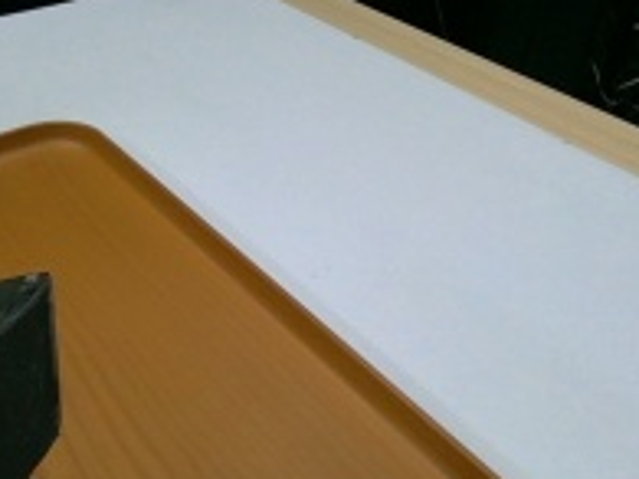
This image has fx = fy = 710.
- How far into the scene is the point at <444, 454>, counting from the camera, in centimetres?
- I'd say 25.8 centimetres.
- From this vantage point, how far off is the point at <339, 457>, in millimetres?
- It's about 259 millimetres away.
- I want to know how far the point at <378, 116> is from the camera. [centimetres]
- Maybe 47.6 centimetres.
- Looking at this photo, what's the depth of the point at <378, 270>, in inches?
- About 13.8 inches from the camera.
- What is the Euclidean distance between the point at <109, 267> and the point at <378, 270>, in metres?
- roughly 0.130 metres
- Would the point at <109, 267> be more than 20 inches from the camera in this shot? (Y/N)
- N
